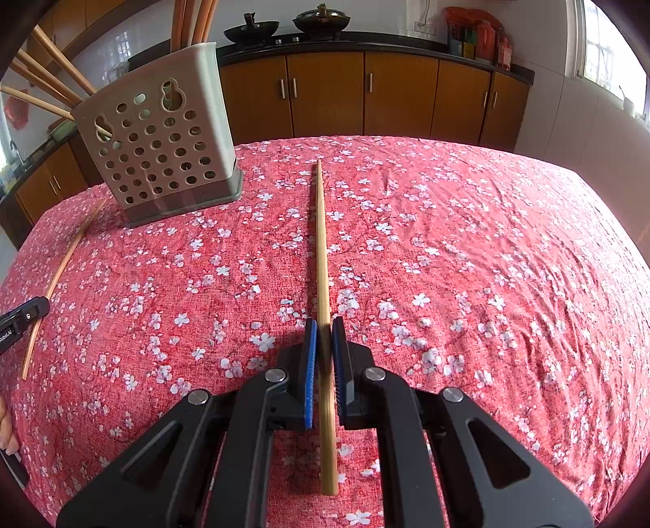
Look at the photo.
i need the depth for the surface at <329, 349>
12.0 cm

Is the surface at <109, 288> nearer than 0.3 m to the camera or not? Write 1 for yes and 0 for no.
1

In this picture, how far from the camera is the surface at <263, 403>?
6.5 cm

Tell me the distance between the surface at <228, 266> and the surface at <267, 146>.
19.8 cm

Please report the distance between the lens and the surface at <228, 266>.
16.4 cm

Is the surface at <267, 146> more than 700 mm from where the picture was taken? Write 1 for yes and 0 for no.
0

